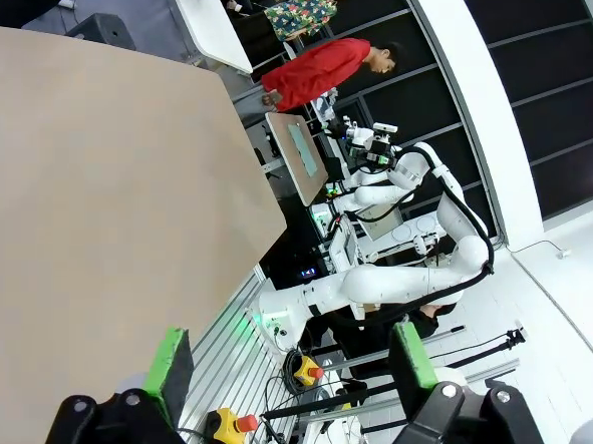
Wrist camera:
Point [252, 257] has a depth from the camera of 0.92 m.
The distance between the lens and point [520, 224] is 3.57 m.
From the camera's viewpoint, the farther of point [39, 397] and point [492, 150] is point [492, 150].
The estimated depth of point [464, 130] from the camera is 3.74 m.
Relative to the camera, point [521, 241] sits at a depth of 3.60 m.
